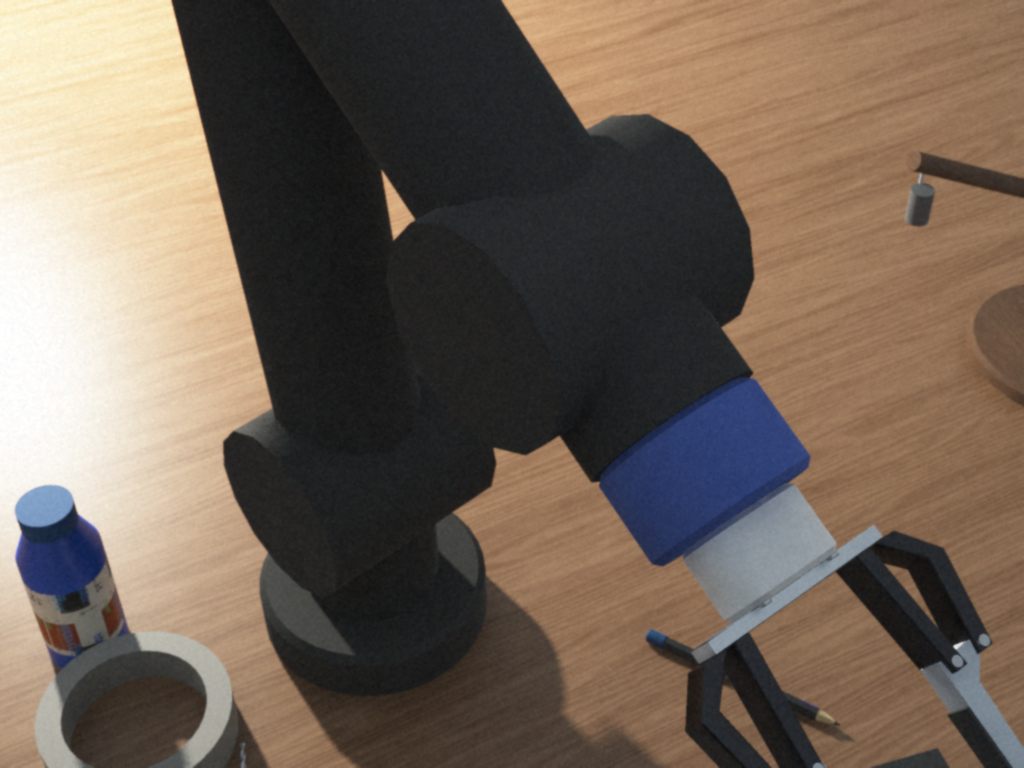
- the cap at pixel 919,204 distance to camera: 843 millimetres
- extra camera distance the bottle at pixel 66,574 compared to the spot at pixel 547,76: 215 millimetres
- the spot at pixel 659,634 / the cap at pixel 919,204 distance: 288 millimetres
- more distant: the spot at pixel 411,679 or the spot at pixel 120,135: the spot at pixel 120,135
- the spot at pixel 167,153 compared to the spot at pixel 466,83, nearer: the spot at pixel 466,83
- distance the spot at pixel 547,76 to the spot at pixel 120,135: 759 millimetres
